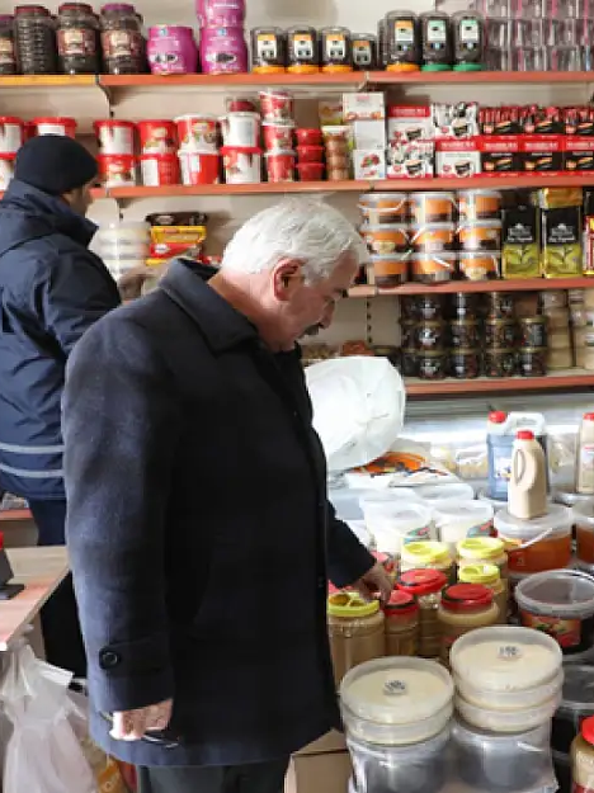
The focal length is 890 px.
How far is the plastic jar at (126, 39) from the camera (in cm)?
363.1
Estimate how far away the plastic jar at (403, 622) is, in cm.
189.8
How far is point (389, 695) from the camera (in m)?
1.678
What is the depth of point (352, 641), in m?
1.861
